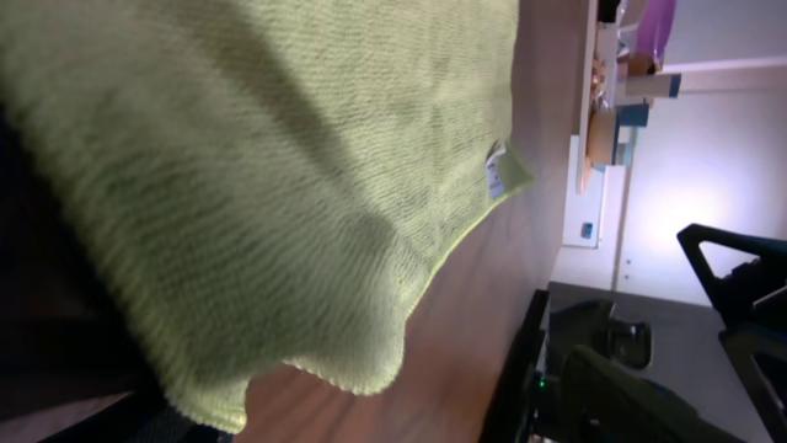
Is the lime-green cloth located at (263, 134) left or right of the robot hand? left
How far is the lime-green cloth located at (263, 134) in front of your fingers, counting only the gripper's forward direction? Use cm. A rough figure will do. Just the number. 2
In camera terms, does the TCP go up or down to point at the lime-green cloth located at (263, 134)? up
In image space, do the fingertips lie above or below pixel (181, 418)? above
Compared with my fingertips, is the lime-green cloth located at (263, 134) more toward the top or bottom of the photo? top
